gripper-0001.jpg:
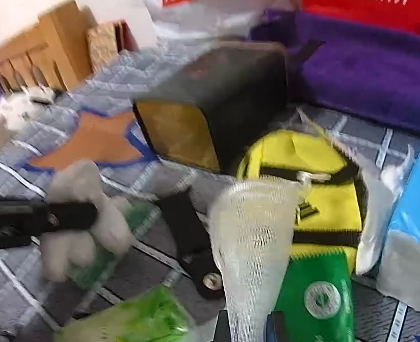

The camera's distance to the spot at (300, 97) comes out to 11 in.
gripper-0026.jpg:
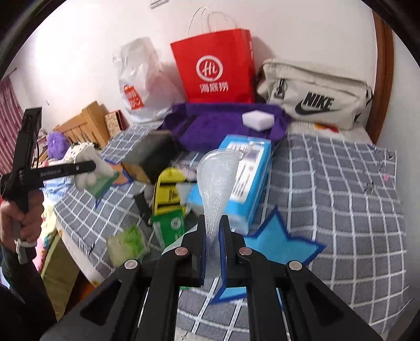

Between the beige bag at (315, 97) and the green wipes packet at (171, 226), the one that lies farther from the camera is the beige bag.
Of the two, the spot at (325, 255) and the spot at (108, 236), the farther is the spot at (108, 236).
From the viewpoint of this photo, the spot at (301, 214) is 9 in away.
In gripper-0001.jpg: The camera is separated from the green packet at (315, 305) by 5 in.
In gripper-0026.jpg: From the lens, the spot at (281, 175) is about 11 in away.
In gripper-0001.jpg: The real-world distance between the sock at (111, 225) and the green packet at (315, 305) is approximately 5 in.
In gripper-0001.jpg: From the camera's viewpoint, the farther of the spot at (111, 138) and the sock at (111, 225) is the spot at (111, 138).
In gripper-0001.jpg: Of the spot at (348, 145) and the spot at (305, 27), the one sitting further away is the spot at (305, 27).
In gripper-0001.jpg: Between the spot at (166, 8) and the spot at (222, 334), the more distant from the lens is the spot at (166, 8).
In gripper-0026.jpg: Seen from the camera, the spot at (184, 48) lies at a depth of 15 in.
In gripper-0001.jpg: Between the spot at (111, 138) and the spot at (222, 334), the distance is 11 in.
